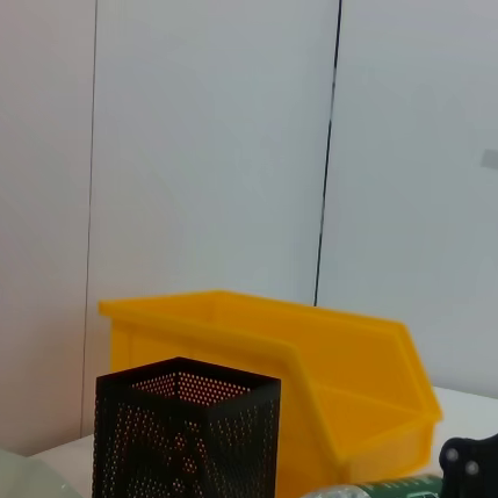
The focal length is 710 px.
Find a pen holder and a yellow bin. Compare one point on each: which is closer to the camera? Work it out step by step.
Pen holder: at (186, 428), depth ≈ 32.7 cm
Yellow bin: at (361, 412), depth ≈ 52.6 cm
Comparison: 32.7 < 52.6
Closer to the camera: pen holder
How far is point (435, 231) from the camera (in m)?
0.81
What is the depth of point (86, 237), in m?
0.58
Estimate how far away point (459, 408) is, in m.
0.73
